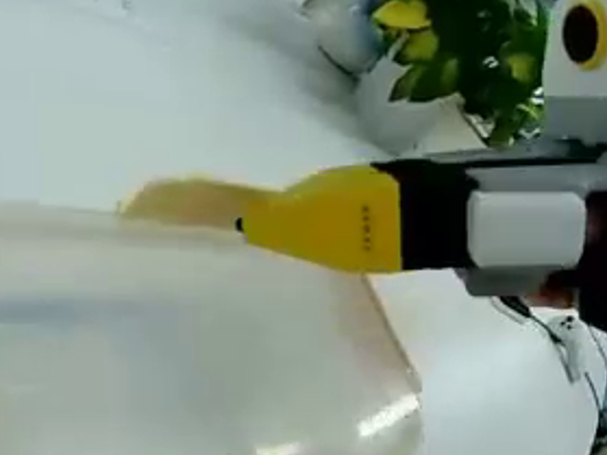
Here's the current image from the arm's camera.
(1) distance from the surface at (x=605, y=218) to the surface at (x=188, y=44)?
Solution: 381 millimetres.
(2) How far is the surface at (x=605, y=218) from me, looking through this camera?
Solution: 121 millimetres.
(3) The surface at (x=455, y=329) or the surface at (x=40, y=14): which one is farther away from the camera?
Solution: The surface at (x=455, y=329).
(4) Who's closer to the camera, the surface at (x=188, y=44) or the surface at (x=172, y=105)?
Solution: The surface at (x=172, y=105).
